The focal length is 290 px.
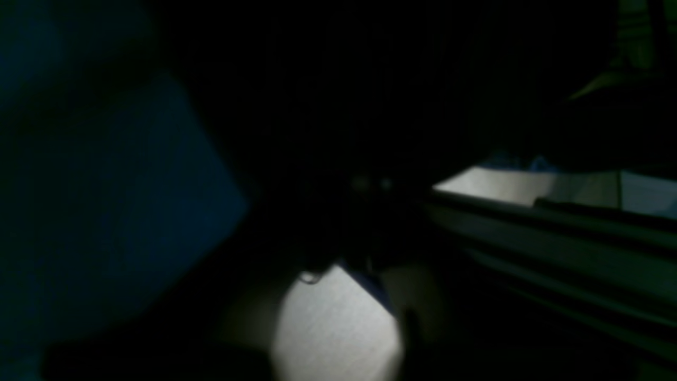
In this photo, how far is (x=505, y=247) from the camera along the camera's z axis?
0.159m
